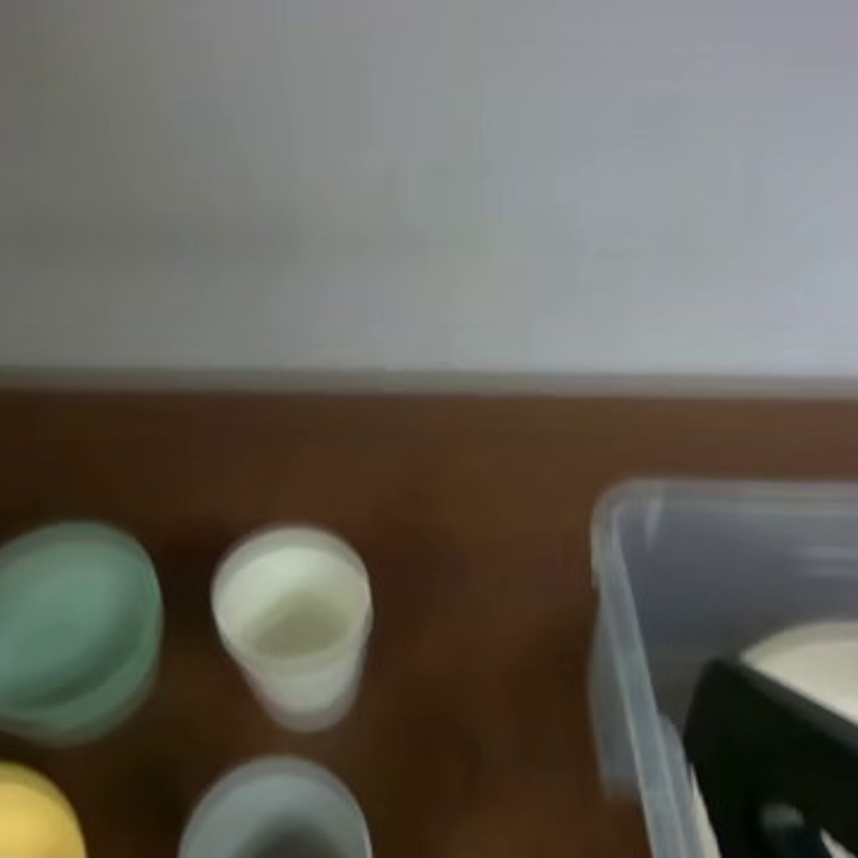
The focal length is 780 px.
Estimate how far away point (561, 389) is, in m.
0.590
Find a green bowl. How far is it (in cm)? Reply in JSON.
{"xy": [53, 620], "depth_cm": 47.9}
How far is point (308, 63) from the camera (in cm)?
44.3
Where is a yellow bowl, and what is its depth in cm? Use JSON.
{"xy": [10, 821], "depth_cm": 38.2}
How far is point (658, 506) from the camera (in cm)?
34.2
